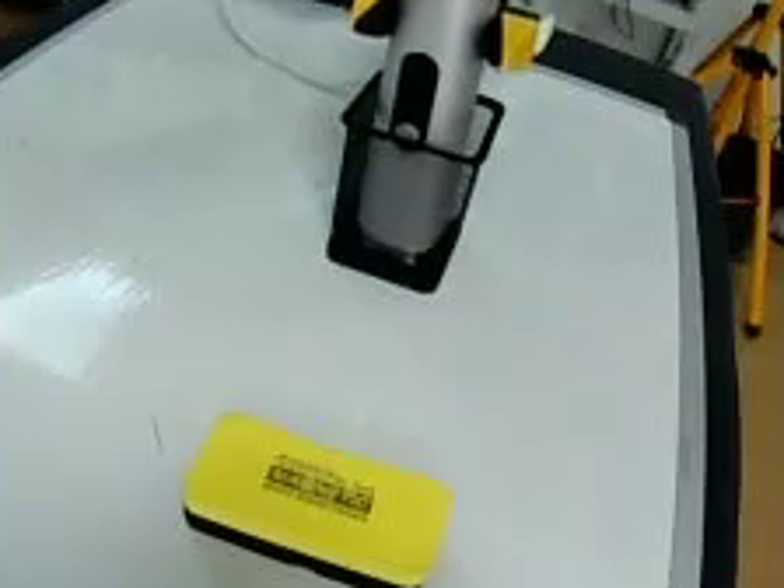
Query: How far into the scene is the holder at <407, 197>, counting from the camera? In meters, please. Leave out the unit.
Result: 0.392
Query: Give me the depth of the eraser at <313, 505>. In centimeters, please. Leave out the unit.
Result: 30.0
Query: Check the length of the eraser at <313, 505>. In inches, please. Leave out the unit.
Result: 4.3
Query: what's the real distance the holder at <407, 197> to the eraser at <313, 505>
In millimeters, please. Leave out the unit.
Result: 178
